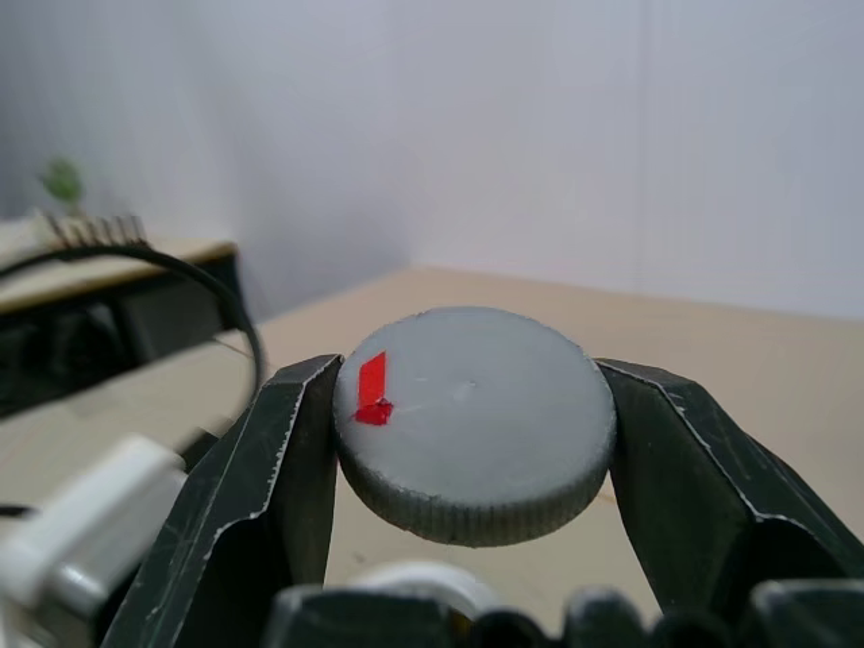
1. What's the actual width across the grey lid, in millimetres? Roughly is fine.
44 millimeters
